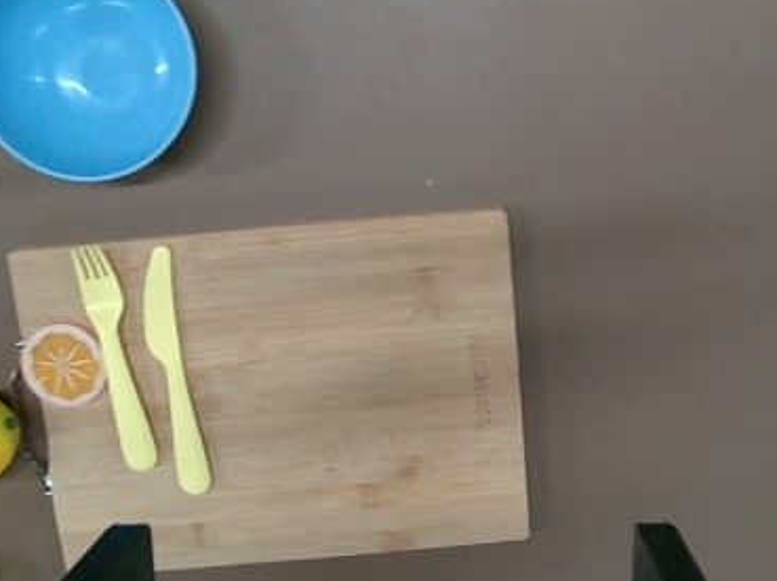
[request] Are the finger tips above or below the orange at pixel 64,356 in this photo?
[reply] Below
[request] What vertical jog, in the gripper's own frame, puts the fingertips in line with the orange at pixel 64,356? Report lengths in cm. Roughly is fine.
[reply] Down: 5cm
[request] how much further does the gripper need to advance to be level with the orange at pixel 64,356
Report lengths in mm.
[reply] 373mm
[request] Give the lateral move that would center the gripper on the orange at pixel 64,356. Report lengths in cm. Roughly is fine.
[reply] Left: 24cm
